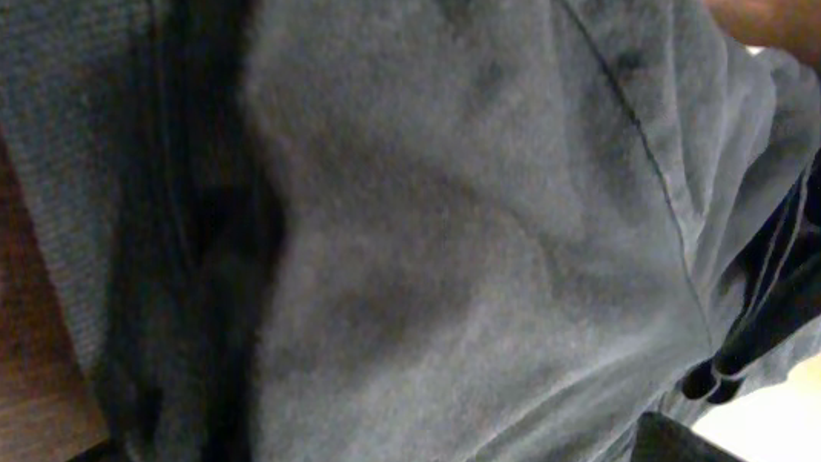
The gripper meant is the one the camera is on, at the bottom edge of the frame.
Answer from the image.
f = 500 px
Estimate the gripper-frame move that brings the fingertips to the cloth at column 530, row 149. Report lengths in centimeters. right 2.7 / up 4.8 / forward 3.4
